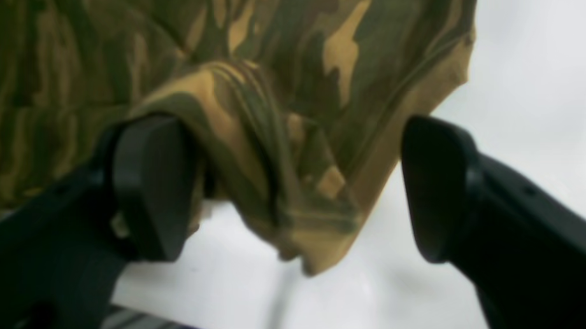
Which is at less depth: point column 513, row 254 or point column 328, row 290?
point column 513, row 254
Say the depth of point column 548, row 32.
16.7 centimetres
Distance of point column 351, row 317 from the lens?
19.3 centimetres
In this picture, how far from the camera is point column 207, row 6?
17.9 centimetres
Depth of point column 347, row 76 from the viewer?
15.7 centimetres
What's the depth to point column 57, row 104?
20.3 centimetres
